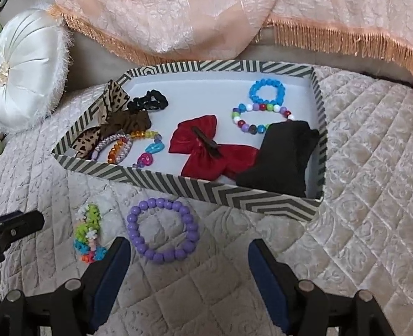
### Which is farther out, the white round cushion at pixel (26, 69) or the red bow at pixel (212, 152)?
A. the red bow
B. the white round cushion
B

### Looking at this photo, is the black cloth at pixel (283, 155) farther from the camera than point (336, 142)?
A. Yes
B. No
B

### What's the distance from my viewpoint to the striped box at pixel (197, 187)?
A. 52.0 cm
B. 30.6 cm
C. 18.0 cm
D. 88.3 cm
C

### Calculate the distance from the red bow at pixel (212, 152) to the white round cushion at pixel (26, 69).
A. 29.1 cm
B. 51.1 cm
B

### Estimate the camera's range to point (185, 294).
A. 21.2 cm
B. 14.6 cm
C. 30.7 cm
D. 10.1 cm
B

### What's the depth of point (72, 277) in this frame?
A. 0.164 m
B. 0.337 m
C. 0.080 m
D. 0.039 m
A

